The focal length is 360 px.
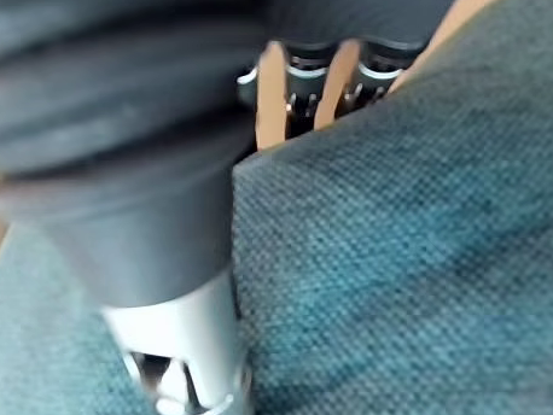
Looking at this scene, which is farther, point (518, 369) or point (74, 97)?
point (518, 369)

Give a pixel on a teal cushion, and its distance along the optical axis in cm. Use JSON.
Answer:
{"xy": [446, 292], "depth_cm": 8.8}

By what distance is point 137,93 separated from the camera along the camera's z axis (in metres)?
0.055

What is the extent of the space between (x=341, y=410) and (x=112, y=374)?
0.210 feet

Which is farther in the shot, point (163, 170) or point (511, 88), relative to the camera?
point (511, 88)

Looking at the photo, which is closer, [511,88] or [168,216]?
[168,216]

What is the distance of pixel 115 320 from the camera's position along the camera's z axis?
0.068 m

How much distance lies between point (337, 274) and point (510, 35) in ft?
0.365

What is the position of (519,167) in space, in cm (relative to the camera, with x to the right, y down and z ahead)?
(7.5, -1.2, 12.1)

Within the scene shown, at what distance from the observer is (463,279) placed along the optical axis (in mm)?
90

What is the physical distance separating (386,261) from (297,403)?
4.1 cm

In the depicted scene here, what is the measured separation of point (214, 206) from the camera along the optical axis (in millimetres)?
70

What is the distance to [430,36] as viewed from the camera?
0.078 metres

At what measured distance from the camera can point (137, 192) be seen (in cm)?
6.0

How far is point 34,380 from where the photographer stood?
0.103m

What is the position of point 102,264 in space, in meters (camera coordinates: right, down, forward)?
(-0.032, 0.010, 0.063)

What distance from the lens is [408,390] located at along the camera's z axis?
8.2cm

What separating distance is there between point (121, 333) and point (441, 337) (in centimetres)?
7.0
